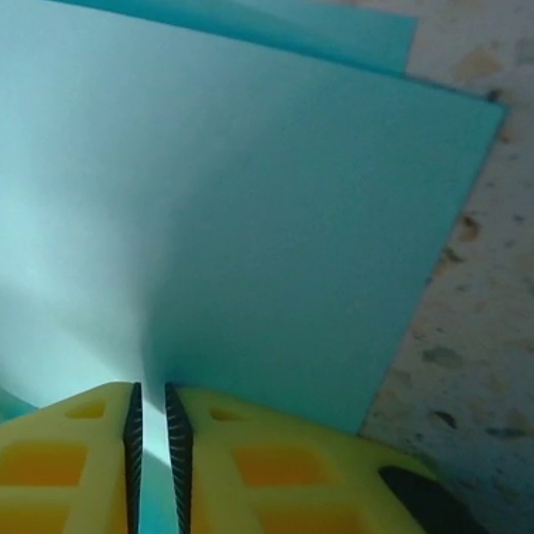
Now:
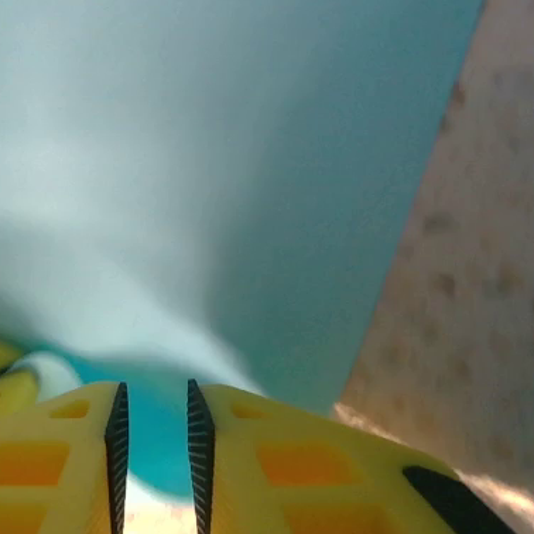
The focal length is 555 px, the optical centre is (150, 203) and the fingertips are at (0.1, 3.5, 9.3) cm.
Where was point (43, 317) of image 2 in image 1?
[7, 370]
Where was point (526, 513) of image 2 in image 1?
out of view
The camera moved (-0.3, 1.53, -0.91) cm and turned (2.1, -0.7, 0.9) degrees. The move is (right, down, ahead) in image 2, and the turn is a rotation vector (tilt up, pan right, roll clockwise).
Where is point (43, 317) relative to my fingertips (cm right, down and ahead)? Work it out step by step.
Same point in image 1: (7, 370)
Lens distortion: small
With the camera's turn undone = (7, 370) rotated by (-2.1, 0.7, -0.9) degrees = (15, 394)
Parallax in y = 394 - 317 = 77 px
Pixels from centre = 394 - 203 = 191 px
Depth = (focal length * move down - pixels from centre * move ahead) / parallax = (555 * 1.53 - 191 * (-0.91)) / 77 = (849.15 - (-173.81)) / 77 = 1022.96 / 77 = 13.3 cm
Right of the camera = (x - centre x) * depth / focal length = (43 - 150) * 13.3 / 555 = -2.6 cm
Down from the camera = (y - centre y) * depth / focal length = (317 - 203) * 13.3 / 555 = 2.7 cm
From the fingertips = (right, down, depth) - fingertips = (-2.6, 2.7, 13.3) - (0.1, 3.5, 9.3) = (-2.7, -0.8, 4.0) cm
Between the fingers? no
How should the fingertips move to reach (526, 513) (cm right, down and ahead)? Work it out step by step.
Same point in image 1: out of view, so can't triangulate
Depth: about 7.4 cm
Right of the camera = (x - centre x) * depth / focal length = (526 - 150) * 7.4 / 555 = 5.0 cm
Down from the camera = (y - centre y) * depth / focal length = (513 - 203) * 7.4 / 555 = 4.1 cm
From the fingertips = (right, down, depth) - fingertips = (5.0, 4.1, 7.4) - (0.1, 3.5, 9.3) = (4.9, 0.6, -1.9) cm
Between the fingers? maybe
